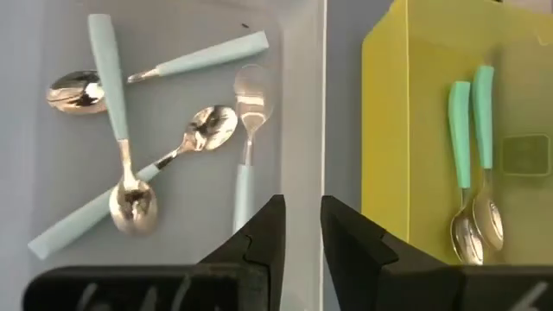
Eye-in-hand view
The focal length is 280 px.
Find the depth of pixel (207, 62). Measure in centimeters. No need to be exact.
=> approximately 21 cm
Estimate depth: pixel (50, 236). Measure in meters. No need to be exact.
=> approximately 0.18 m
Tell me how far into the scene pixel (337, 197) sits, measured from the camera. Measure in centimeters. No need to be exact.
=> approximately 25 cm
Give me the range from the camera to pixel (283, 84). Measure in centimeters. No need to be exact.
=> approximately 24 cm
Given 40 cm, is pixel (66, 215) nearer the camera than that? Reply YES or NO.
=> YES
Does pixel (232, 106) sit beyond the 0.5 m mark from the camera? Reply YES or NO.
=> NO
